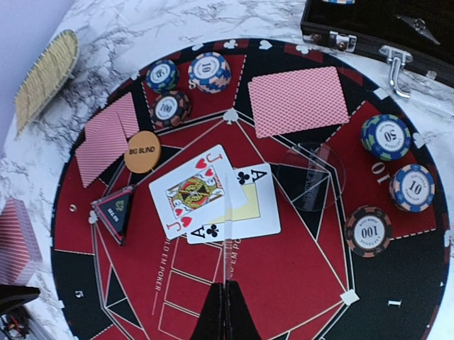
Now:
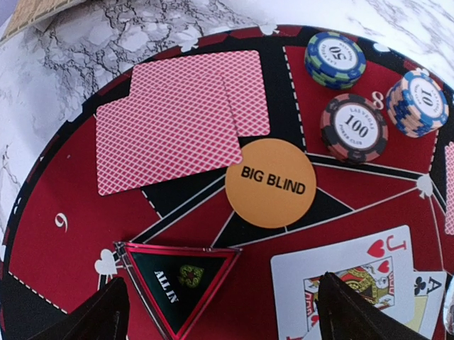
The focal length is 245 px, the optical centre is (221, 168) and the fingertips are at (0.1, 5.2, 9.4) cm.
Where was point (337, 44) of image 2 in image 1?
[160, 68]
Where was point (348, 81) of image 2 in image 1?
[167, 85]
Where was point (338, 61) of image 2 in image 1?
[159, 78]
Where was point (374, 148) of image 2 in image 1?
[175, 114]
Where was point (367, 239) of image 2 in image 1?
[194, 160]
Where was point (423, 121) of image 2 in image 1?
[203, 83]
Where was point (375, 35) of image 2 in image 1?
[196, 39]
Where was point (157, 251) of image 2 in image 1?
[106, 200]
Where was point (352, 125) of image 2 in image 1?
[163, 109]
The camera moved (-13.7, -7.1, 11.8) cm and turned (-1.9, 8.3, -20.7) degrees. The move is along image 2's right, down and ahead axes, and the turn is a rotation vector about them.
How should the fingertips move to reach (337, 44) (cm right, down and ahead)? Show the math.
In image 1: (160, 68)
Lens distortion: too large to triangulate
Depth by eye ≈ 13.5 cm
Right of the camera ≈ 7.6 cm
Down from the camera ≈ -8.1 cm
Offset = (right, down, depth) - fingertips = (7.6, -8.1, 13.5) - (0.1, 5.2, 9.4) = (7.5, -13.3, 4.1) cm
Would the fingertips close on that exact spot? no
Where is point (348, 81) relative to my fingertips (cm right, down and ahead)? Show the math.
In image 1: (167, 85)
Lens distortion: too large to triangulate
Depth by eye ≈ 13.0 cm
Right of the camera ≈ 7.8 cm
Down from the camera ≈ -5.3 cm
Offset = (right, down, depth) - fingertips = (7.8, -5.3, 13.0) - (0.1, 5.2, 9.4) = (7.7, -10.5, 3.6) cm
Would the fingertips close on that exact spot? no
